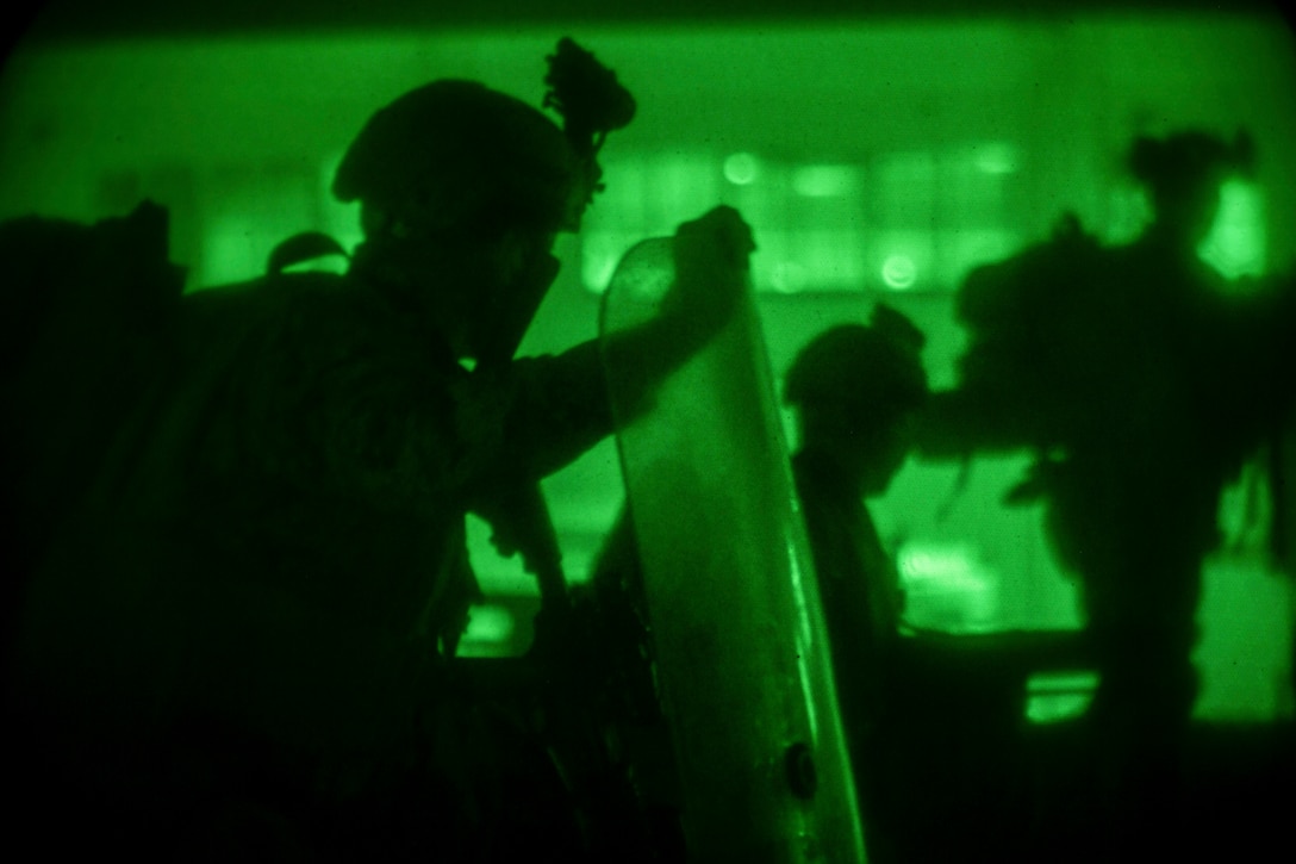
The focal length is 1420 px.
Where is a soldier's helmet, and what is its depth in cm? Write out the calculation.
Position in the image: (486, 153)
Edges: (334, 192), (631, 115)
Size in the image = √((631 − 334)² + (192 − 115)²) = 307 px
Actual size ≈ 33.0 cm
Depth = focal length × actual size ÷ size in the image = 1420 × 33.0 ÷ 307 = 152.6 cm
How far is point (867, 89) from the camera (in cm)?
178.5
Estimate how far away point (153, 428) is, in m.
1.452
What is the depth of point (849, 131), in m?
1.773
